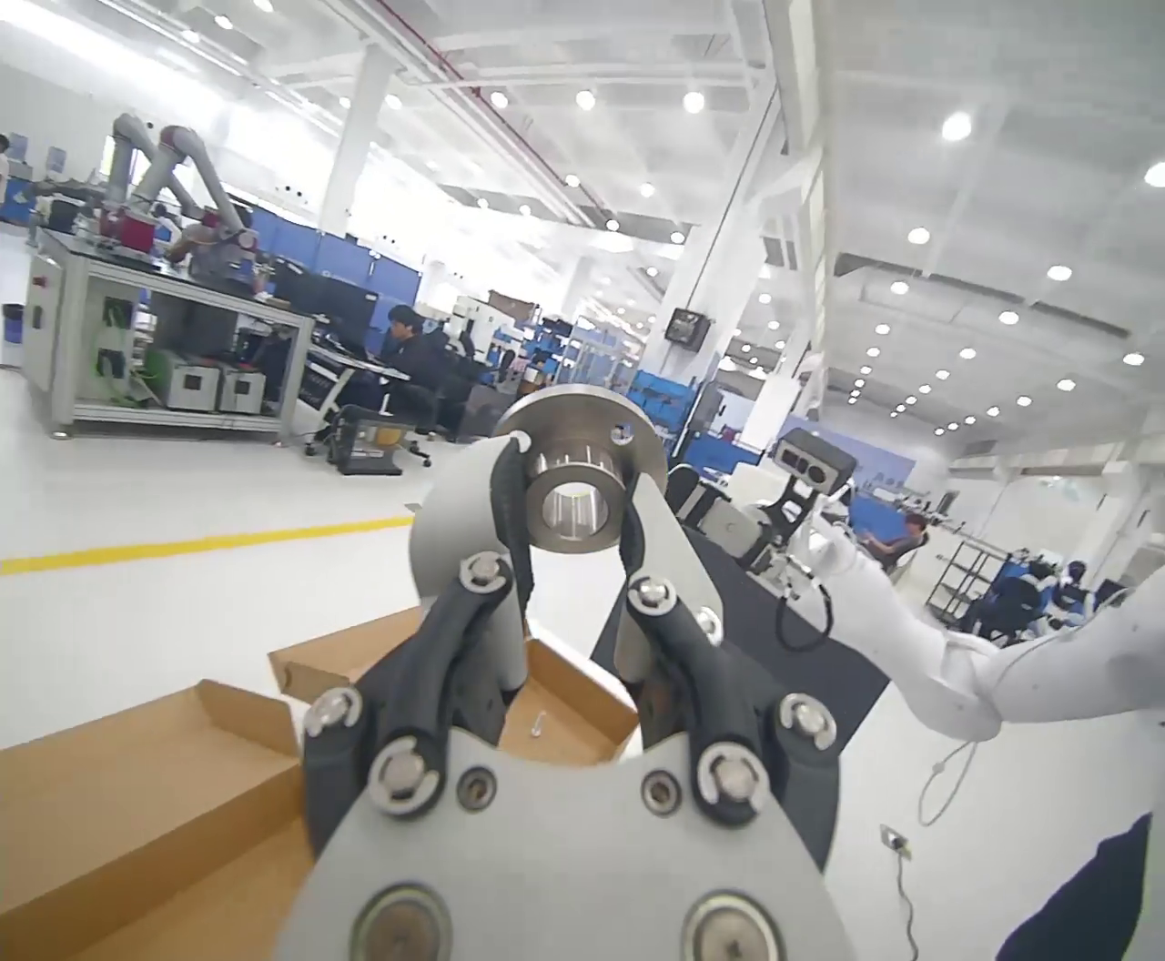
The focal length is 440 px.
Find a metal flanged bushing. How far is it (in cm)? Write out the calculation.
Pixel: (592, 439)
Edges: (561, 386), (613, 544)
Size in pixels = sqrt((613 - 561)**2 + (544 - 386)**2) = 166 px
Actual size ~ 5.2 cm
Distance = focal length * actual size / size in pixels = 440 * 5.2 / 166 = 13.8 cm
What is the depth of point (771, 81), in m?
4.412
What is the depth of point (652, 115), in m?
5.467
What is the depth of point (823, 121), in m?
4.864
